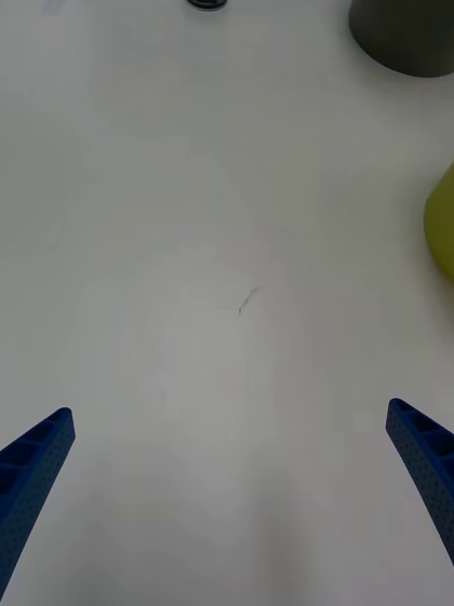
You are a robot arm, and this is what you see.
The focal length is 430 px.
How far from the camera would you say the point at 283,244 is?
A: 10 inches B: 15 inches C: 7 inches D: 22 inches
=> B
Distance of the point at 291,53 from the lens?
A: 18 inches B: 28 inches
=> A
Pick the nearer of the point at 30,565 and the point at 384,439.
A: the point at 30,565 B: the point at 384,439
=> A
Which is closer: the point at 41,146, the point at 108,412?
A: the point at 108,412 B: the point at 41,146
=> A
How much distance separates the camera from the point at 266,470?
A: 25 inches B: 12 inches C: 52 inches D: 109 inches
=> B
